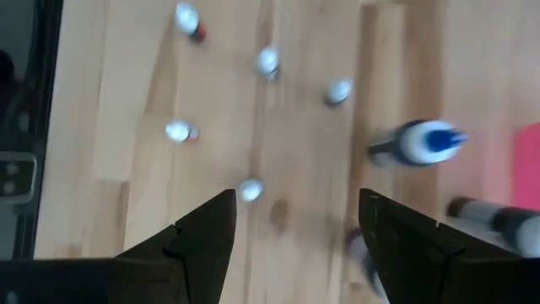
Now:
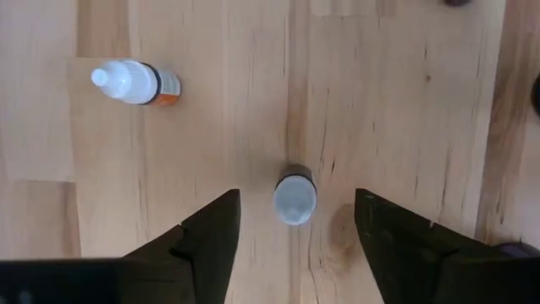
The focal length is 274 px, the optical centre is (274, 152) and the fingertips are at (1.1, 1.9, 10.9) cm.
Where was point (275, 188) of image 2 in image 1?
[241, 184]
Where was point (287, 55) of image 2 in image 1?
[253, 123]
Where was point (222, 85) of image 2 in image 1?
[219, 135]
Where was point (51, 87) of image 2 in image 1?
[128, 128]
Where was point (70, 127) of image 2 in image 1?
[134, 150]
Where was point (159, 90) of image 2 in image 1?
[189, 135]
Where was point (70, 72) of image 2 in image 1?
[139, 121]
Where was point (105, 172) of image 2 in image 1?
[149, 176]
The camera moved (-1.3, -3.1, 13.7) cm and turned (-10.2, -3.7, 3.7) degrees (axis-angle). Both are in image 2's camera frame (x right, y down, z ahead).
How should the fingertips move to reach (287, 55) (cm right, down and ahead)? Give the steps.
In image 1: (253, 123)
Lens distortion: small
Without the rotation = (253, 123) rotated by (10.2, 3.7, -3.7) degrees = (267, 73)
Shift in x = 267 - 287 = -20 px
Pixels from centre = 267 - 274 = -7 px
Depth = (focal length * move right - pixels from centre * move ahead) / shift = (274 * (-1.3) - (-7) * 13.7) / (-20) = (-356.2 - (-95.9)) / (-20) = -260.3 / (-20) = 13.0 cm
Right of the camera = (x - centre x) * depth / focal length = (287 - 274) * 13.0 / 274 = 0.6 cm
Down from the camera = (y - centre y) * depth / focal length = (55 - 152) * 13.0 / 274 = -4.6 cm
From the fingertips = (right, down, depth) - fingertips = (0.6, -4.6, 13.0) - (1.1, 1.9, 10.9) = (-0.5, -6.5, 2.1) cm
If I closed now, would that point be between the fingertips? no
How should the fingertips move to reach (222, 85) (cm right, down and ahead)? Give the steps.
In image 1: (219, 135)
Lens distortion: small, but the parallax is too slight for a reliable depth
Depth by eye: about 14.5 cm
Right of the camera = (x - centre x) * depth / focal length = (222 - 274) * 14.5 / 274 = -2.8 cm
Down from the camera = (y - centre y) * depth / focal length = (85 - 152) * 14.5 / 274 = -3.5 cm
From the fingertips = (right, down, depth) - fingertips = (-2.8, -3.5, 14.5) - (1.1, 1.9, 10.9) = (-3.9, -5.4, 3.6) cm
If I closed now, would that point be between the fingertips? no
